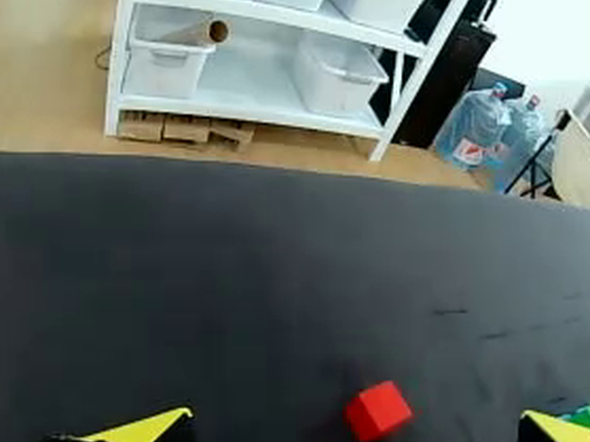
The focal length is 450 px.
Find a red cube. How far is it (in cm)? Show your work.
Position in the image: (379, 409)
Opposite edges: (351, 426), (402, 395)
Span in the image = sqrt((402 - 351)**2 + (426 - 395)**2) = 60 px
Physical span ~ 4.0 cm
Distance = focal length * physical span / span in the image = 450 * 4.0 / 60 = 30.0 cm
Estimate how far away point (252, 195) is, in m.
0.41
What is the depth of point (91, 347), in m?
0.25
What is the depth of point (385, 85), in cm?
182.6
